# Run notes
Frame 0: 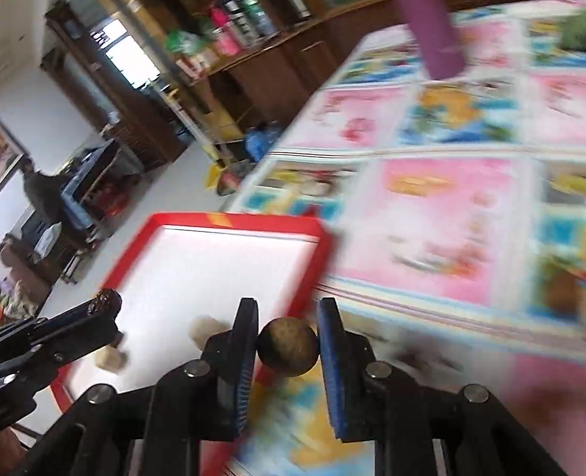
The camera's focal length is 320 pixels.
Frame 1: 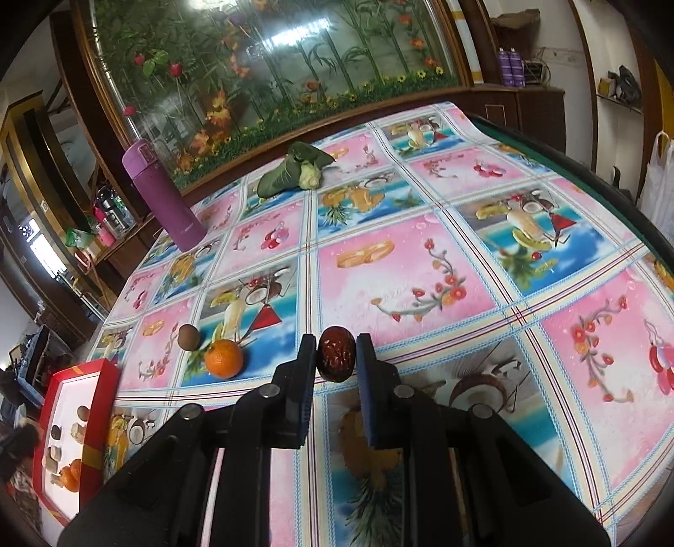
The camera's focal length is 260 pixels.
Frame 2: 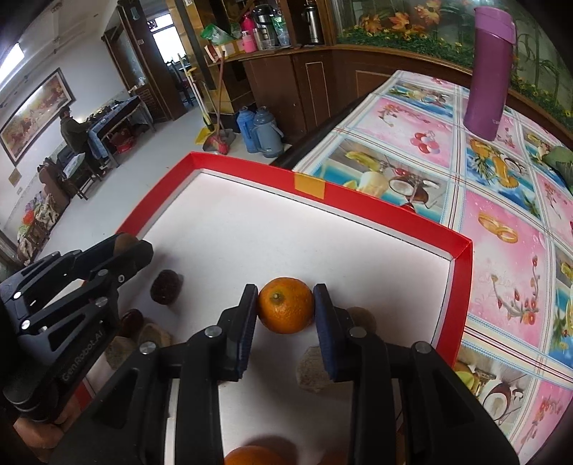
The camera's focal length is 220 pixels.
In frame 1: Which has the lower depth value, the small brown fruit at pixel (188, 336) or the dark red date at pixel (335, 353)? That would be the dark red date.
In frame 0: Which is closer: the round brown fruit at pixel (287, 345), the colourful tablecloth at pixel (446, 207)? The round brown fruit is nearer the lens.
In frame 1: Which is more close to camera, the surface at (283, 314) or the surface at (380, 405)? It's the surface at (380, 405).
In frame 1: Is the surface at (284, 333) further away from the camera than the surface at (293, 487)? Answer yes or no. yes
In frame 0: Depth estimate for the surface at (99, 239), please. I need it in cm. It's about 333.5 cm away.
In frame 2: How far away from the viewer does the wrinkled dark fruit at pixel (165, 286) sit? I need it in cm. Maybe 13.6 cm.
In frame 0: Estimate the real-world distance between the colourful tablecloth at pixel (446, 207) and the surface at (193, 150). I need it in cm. Around 356.6 cm.
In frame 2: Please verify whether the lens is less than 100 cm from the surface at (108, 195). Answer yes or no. no
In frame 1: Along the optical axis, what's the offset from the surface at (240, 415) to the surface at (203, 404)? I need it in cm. Close to 10.7 cm.
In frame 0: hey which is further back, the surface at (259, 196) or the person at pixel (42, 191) The person at pixel (42, 191).
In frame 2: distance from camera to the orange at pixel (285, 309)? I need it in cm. It's roughly 10.3 cm from the lens.
